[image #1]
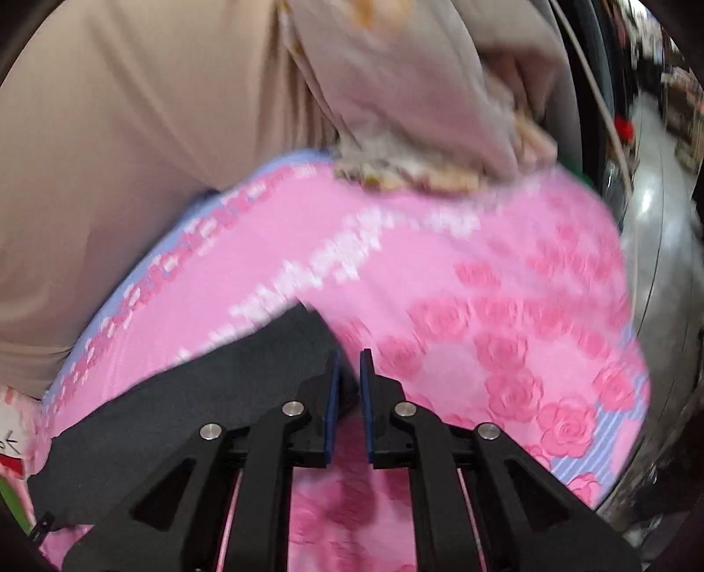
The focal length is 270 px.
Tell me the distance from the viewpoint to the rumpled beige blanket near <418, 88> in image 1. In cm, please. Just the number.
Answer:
24.0
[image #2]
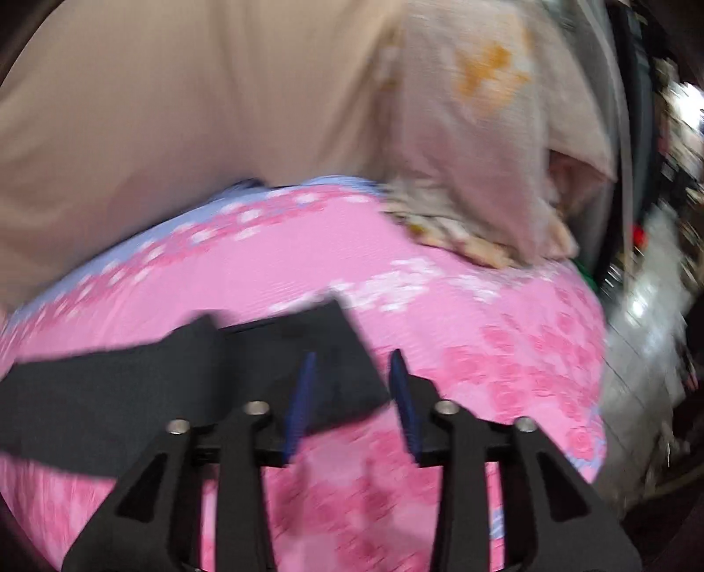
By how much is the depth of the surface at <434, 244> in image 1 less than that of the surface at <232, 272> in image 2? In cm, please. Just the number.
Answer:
9.3
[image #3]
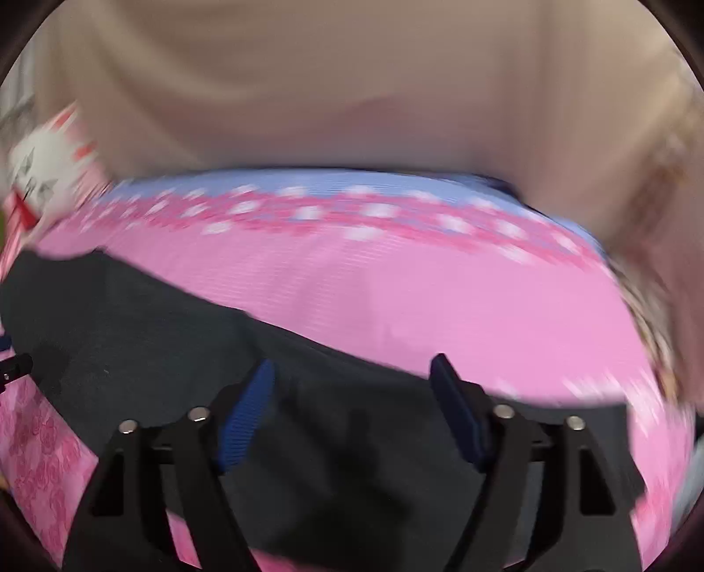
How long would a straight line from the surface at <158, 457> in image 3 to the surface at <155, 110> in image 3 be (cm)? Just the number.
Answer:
56.2
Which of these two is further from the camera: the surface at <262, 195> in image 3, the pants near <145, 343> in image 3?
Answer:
surface at <262, 195> in image 3
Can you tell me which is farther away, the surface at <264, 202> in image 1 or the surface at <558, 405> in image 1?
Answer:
surface at <264, 202> in image 1
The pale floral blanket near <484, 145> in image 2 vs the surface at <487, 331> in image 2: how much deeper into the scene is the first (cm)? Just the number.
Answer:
6.6
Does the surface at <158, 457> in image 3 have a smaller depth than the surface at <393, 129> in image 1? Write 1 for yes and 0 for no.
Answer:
1
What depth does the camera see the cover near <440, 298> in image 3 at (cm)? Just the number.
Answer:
22.9
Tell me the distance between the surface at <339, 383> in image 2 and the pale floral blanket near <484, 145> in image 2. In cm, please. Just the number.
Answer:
32.1
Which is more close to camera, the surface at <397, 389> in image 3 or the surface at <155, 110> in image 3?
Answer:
surface at <397, 389> in image 3
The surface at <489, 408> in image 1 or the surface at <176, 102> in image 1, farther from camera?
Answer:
surface at <176, 102> in image 1
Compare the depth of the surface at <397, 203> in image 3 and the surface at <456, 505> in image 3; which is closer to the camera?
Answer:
surface at <456, 505> in image 3
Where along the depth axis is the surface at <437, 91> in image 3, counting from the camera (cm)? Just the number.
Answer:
28.0
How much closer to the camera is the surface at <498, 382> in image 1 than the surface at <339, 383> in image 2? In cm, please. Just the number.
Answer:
5.8
